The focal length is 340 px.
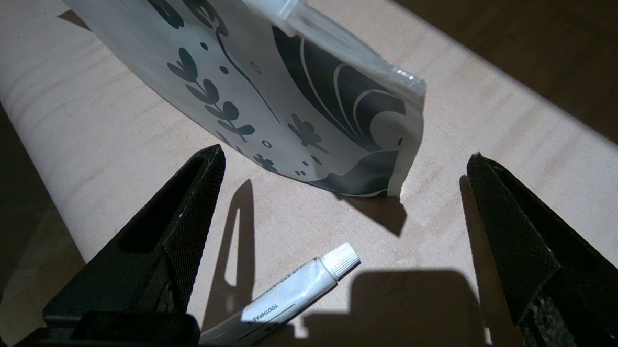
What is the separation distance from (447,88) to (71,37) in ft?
0.73

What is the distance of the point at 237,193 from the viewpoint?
153 mm

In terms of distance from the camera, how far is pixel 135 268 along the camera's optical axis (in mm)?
68

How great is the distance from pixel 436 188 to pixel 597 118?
7.7 cm

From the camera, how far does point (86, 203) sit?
0.17 metres

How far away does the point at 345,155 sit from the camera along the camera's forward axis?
106 millimetres

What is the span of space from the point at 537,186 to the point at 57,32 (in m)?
0.28

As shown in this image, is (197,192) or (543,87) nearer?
(197,192)

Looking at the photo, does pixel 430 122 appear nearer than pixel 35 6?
Yes

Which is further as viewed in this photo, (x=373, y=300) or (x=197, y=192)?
(x=373, y=300)

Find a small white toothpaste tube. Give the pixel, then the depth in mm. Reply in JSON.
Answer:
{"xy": [292, 296], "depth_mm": 124}

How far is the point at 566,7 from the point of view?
0.16 meters

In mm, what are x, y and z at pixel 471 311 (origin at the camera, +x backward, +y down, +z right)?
(-121, 50, 59)

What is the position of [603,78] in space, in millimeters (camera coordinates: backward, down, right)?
(-146, -43, 132)

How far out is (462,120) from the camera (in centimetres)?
14.9

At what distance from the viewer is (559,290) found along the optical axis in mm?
68

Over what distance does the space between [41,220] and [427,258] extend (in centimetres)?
132.1

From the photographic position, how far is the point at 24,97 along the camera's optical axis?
0.658 feet
